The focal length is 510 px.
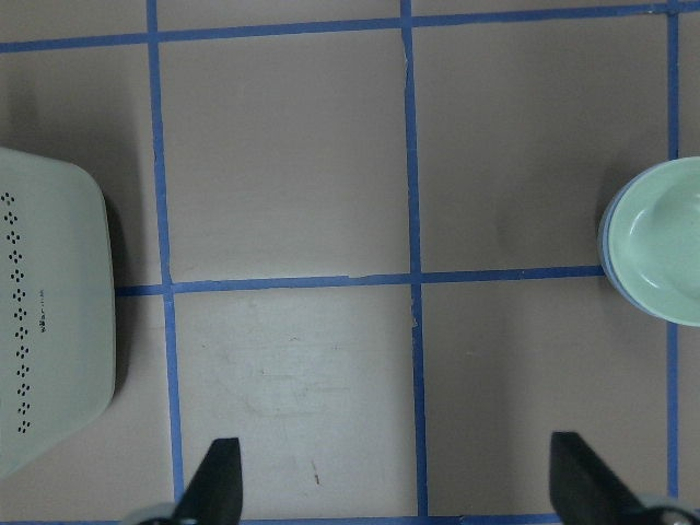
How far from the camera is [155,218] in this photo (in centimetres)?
49.1

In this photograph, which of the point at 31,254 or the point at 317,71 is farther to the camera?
the point at 317,71

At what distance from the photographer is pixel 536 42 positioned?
46.9 centimetres

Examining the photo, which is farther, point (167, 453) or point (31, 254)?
point (167, 453)

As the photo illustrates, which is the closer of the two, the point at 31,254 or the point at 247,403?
the point at 31,254

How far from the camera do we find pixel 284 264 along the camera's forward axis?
0.489 metres

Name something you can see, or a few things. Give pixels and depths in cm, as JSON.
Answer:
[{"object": "green bowl", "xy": [656, 241], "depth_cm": 46.2}]

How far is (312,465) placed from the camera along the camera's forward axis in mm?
498

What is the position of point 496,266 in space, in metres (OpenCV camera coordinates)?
(0.136, 0.002, 0.482)

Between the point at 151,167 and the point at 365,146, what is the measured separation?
8.15 inches

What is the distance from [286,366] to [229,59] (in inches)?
11.76

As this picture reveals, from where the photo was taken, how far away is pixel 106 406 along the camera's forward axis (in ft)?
1.568

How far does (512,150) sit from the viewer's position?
1.559 feet

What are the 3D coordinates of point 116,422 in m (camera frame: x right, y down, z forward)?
(-0.235, 0.157, 0.504)

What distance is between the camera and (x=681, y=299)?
1.469 feet

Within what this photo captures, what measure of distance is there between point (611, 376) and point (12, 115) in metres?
0.630

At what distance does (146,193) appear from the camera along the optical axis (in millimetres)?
490

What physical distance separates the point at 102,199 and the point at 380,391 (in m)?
0.319
